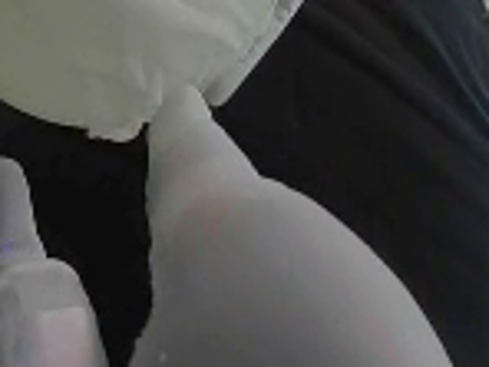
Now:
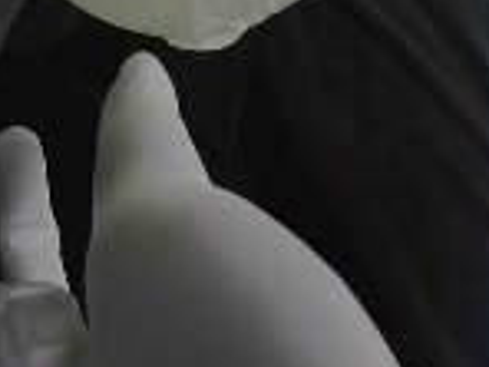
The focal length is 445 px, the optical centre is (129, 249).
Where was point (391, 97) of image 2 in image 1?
[336, 90]
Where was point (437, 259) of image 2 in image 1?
[401, 234]
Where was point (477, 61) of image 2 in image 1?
[416, 36]
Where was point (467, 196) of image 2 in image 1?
[423, 168]
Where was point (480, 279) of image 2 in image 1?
[447, 243]
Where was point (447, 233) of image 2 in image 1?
[408, 207]
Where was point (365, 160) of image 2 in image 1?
[318, 155]
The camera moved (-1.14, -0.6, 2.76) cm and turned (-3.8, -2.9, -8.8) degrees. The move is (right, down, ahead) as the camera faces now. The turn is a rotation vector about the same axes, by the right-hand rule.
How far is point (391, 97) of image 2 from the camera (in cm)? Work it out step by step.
In image 1: (336, 90)
Lens distortion: too large to triangulate
Depth ≈ 88.6 cm
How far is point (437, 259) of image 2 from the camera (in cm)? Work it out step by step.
In image 1: (401, 234)
Lens distortion: too large to triangulate
Depth ≈ 86.4 cm
